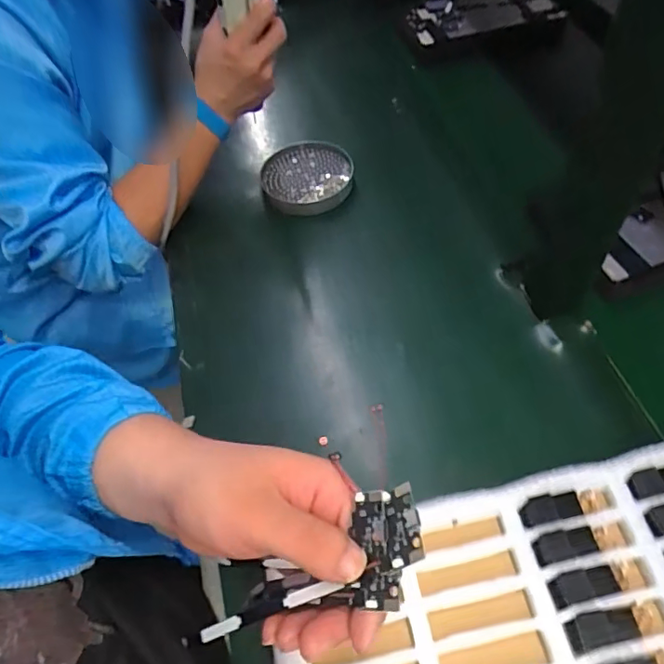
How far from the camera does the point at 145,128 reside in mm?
688

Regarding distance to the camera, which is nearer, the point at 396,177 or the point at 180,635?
the point at 180,635

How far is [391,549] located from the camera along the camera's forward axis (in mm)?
231

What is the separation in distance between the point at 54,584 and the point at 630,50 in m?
0.46

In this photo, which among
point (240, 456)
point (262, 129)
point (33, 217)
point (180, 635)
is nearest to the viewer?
point (240, 456)

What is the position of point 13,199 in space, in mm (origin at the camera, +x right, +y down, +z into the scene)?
(-316, -131, 514)

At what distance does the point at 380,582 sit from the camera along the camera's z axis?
23.1 cm

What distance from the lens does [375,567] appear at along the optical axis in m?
0.23

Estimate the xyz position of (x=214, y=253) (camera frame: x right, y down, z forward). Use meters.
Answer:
(-0.151, -0.101, 0.667)

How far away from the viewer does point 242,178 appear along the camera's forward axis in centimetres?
64.6

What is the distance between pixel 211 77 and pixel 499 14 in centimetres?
56.9

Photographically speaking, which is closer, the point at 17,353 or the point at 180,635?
the point at 180,635

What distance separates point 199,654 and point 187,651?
0.042 ft

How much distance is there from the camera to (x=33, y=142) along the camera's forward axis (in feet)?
1.68

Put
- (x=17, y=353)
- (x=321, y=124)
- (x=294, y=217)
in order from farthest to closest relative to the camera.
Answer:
1. (x=321, y=124)
2. (x=294, y=217)
3. (x=17, y=353)

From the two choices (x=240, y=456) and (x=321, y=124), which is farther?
(x=321, y=124)

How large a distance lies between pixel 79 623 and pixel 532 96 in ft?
4.22

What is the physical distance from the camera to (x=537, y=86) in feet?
3.76

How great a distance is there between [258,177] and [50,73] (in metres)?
0.24

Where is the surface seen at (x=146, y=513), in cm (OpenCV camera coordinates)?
(-10.7, 10.4, 29.8)

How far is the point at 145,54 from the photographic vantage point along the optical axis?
573 millimetres

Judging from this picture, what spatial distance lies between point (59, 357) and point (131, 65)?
0.40 meters

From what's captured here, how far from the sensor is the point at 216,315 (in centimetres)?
69.8
